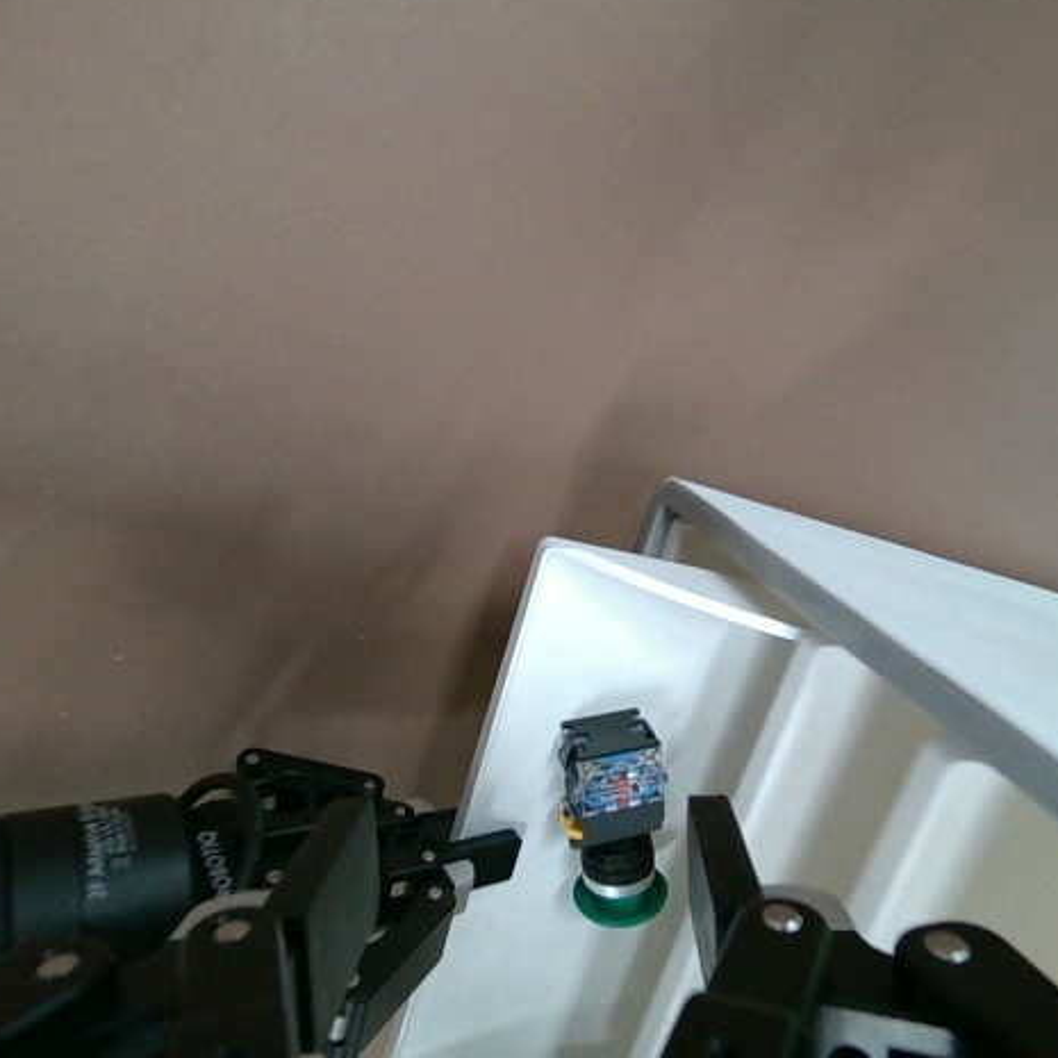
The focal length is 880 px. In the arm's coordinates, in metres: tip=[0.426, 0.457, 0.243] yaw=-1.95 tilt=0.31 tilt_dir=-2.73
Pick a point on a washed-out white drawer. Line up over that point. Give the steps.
Washed-out white drawer: pixel (854, 717)
Where the gripper would land: (433, 476)
Error right in the picture ≈ 0.123 m
Error up in the picture ≈ -0.050 m
Picture right, in the arm's axes = (cos(yaw), sin(yaw)) = (cos(-1.95), sin(-1.95)) = (-0.370, -0.929)
Picture up, in the arm's axes = (-sin(yaw), cos(yaw)) = (0.929, -0.370)
Move = error right × picture right + error up × picture up = 0.123 × (-0.370, -0.929) + (-0.050) × (0.929, -0.370) = (-0.092, -0.096) m
Target = tip + move = (0.426, 0.457) + (-0.092, -0.096) = (0.334, 0.361) m
Distance to move = √((-0.092)² + (-0.096)²) = 0.133 m
Already lined up (within 0.02 m)? 0.133 ≥ 0.02, so no
